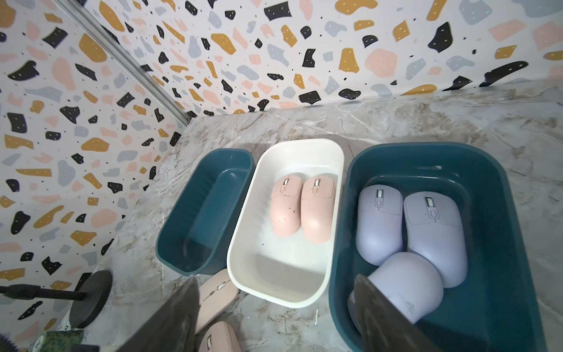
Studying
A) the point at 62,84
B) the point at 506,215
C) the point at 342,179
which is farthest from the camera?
the point at 62,84

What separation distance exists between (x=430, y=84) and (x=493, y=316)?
347mm

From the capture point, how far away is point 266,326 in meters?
0.296

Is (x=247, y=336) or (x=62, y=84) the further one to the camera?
(x=62, y=84)

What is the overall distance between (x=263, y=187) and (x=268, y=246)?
102 millimetres

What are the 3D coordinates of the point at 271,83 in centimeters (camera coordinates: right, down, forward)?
(-1.6, -22.8, 52.8)

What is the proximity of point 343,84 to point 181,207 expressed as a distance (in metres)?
0.445

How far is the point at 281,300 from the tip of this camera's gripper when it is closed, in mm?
176

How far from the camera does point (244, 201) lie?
0.368 m

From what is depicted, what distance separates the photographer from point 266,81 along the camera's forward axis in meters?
0.529

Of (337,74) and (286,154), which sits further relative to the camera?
(337,74)

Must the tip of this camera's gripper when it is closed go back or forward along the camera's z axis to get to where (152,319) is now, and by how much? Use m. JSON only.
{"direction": "back", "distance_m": 0.026}

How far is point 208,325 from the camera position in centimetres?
33.5

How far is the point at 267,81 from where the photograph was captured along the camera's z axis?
525 millimetres

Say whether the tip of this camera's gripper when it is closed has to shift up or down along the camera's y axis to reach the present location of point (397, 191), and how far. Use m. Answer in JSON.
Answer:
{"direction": "up", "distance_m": 0.028}

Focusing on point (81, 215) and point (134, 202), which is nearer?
point (81, 215)

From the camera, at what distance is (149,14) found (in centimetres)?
48.9

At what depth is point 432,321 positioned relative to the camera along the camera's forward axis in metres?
0.222

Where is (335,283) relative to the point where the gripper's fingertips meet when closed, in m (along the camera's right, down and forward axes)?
(0.066, 0.065, 0.131)

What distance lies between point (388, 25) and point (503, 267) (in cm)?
35.0

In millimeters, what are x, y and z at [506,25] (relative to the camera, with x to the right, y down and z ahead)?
(323, -196, 277)

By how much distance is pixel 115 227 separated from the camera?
633 millimetres

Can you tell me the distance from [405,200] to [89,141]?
0.787 metres

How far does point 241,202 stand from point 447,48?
0.422m

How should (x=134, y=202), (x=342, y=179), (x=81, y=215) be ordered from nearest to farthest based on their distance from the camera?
(x=342, y=179) < (x=81, y=215) < (x=134, y=202)

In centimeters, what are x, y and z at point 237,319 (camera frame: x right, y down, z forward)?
(-6.4, 21.8, 32.0)

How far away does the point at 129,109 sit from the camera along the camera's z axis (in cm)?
63.5
